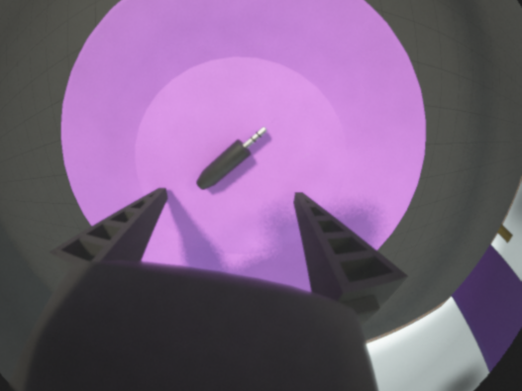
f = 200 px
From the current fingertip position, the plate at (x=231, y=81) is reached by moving 0 centimeters to the right, 6 centimeters up and 0 centimeters forward.
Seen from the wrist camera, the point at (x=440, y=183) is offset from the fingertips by 18 centimeters to the right.
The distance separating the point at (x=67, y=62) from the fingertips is 14 centimeters.
